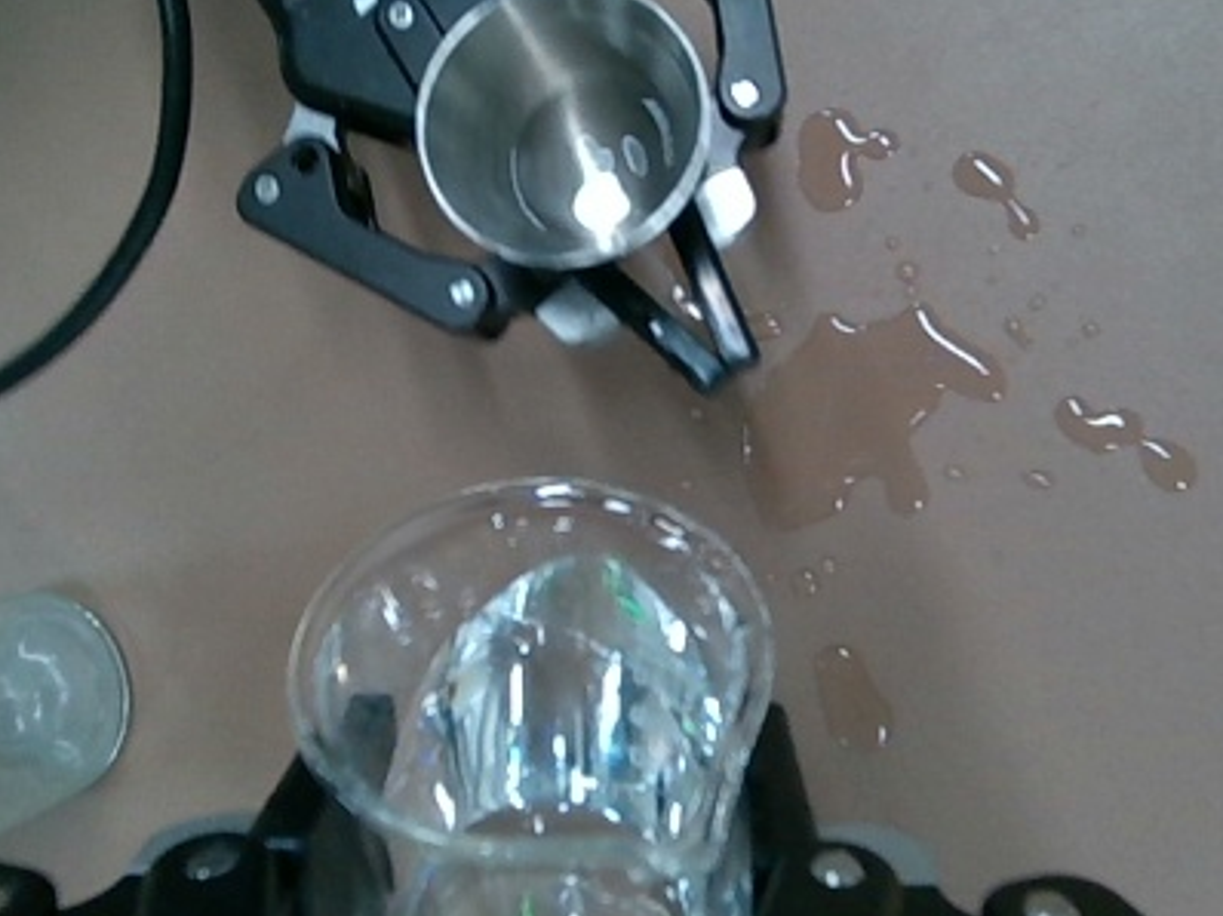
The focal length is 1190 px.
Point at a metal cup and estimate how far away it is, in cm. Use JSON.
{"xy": [560, 112], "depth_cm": 20.2}
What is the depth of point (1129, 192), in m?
0.318
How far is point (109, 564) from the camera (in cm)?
40.2
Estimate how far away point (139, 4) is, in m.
0.399
